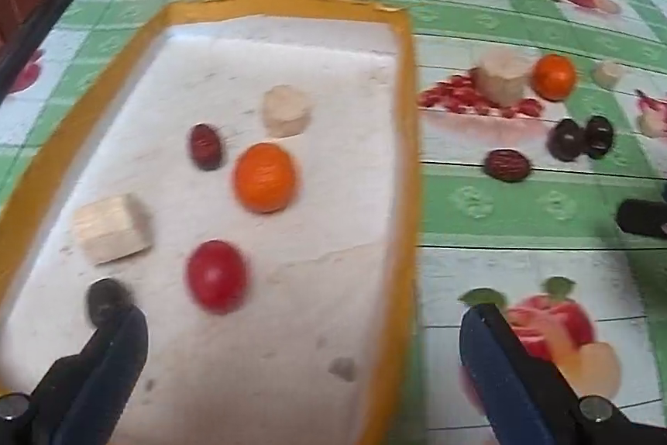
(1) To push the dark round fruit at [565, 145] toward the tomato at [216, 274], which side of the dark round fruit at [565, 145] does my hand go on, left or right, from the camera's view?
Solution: right
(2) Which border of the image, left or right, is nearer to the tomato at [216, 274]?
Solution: left
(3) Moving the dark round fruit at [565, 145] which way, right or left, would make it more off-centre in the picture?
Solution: right
